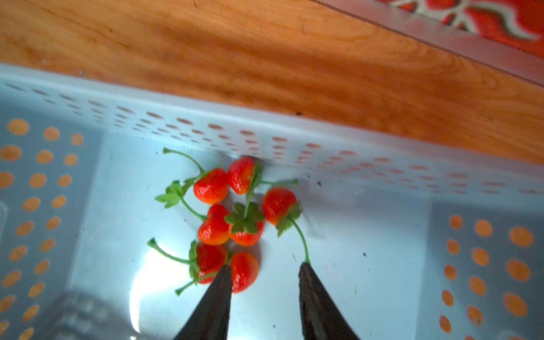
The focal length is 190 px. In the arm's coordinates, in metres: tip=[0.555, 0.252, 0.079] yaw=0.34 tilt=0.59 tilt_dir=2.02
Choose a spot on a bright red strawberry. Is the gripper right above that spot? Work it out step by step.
Bright red strawberry: pixel (244, 265)
Where the gripper would land: (273, 246)
Gap right in the image ≈ -0.019 m
Gap up in the image ≈ -0.010 m
Image right, in the arm's axes = (cos(yaw), sin(yaw)) = (cos(0.34), sin(0.34)) = (0.943, 0.333)
Image up, in the arm's axes = (-sin(yaw), cos(yaw)) = (-0.333, 0.943)
Move = gap right × image right + gap up × image up = -0.019 × (0.943, 0.333) + (-0.010) × (-0.333, 0.943) = (-0.015, -0.016) m
Target = tip + move = (0.555, 0.252) + (-0.015, -0.016) = (0.540, 0.236) m
Distance to move = √((-0.015)² + (-0.016)²) = 0.022 m
Lined up (within 0.02 m)? 0.022 ≥ 0.02, so no
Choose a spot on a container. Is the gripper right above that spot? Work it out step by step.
Container: pixel (422, 220)
Where the gripper would land: (273, 246)
Gap right in the image ≈ 0.110 m
Gap up in the image ≈ 0.021 m
Image right, in the arm's axes = (cos(yaw), sin(yaw)) = (cos(0.34), sin(0.34)) = (0.943, 0.333)
Image up, in the arm's axes = (-sin(yaw), cos(yaw)) = (-0.333, 0.943)
Move = gap right × image right + gap up × image up = 0.110 × (0.943, 0.333) + 0.021 × (-0.333, 0.943) = (0.097, 0.056) m
Target = tip + move = (0.555, 0.252) + (0.097, 0.056) = (0.652, 0.308) m
Distance to move = √(0.097² + 0.056²) = 0.112 m
Lined up (within 0.02 m)? 0.112 ≥ 0.02, so no
